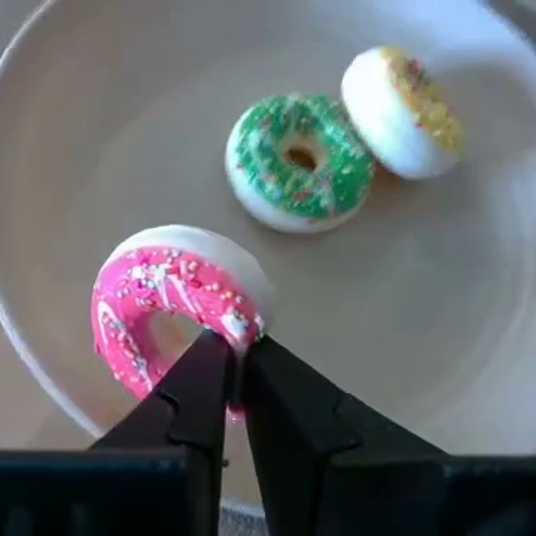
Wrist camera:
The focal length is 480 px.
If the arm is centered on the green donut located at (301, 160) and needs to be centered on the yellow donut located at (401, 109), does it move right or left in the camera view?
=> Right
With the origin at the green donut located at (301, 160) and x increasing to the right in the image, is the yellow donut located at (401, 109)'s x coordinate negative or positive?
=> Positive
